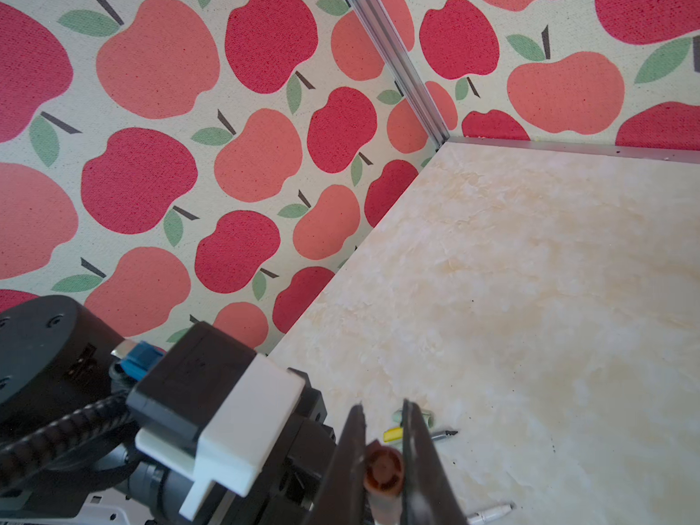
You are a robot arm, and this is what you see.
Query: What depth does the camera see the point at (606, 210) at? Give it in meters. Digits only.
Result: 0.366
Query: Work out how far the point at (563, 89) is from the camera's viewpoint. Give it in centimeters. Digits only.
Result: 42.9
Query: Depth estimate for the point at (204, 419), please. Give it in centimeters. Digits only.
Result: 10.1
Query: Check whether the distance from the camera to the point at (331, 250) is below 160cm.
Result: yep
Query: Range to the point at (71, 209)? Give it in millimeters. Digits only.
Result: 556
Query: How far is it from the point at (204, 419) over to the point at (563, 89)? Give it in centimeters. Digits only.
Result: 58.4
